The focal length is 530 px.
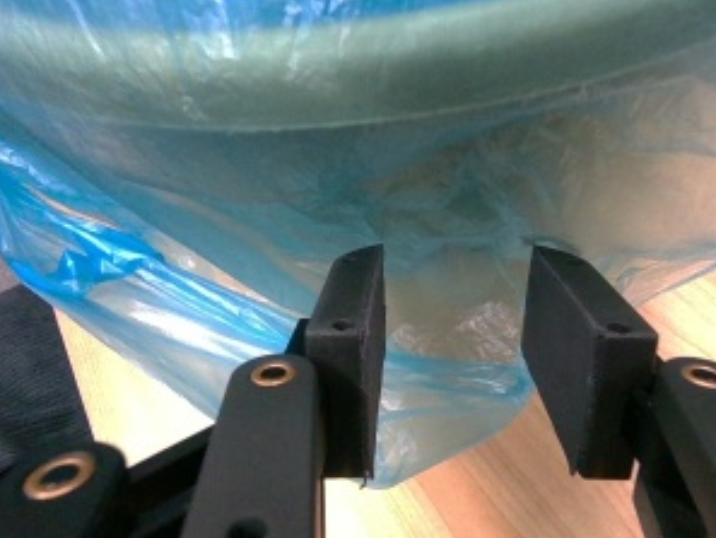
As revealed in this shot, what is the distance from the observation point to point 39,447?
283 millimetres

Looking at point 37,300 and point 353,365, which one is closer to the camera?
point 353,365

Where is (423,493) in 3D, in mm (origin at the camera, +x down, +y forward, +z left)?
(94, 217, -28)

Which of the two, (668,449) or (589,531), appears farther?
(589,531)

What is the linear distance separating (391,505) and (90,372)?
16.9 cm

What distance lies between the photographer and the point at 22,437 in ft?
0.93

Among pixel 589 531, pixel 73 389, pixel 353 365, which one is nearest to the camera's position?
pixel 353 365

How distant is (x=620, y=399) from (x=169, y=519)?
0.06 m

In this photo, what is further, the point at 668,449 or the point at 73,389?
the point at 73,389

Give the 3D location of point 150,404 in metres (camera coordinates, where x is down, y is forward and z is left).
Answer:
(0.066, 0.265, 0.100)

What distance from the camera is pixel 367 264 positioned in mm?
96

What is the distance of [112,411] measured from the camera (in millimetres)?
267

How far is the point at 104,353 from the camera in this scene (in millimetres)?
285

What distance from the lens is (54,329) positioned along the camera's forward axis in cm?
33.7

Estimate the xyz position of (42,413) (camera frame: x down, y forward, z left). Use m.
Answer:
(0.079, 0.301, 0.172)

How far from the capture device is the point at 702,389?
0.06 meters

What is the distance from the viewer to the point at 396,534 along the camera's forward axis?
0.693ft

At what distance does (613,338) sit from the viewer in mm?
70

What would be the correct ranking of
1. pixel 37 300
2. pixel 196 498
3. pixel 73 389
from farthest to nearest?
pixel 37 300 → pixel 73 389 → pixel 196 498

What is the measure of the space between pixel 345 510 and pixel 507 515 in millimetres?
66

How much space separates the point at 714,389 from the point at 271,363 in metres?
0.06

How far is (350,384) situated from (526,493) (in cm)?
16.7

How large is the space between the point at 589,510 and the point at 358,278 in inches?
6.75
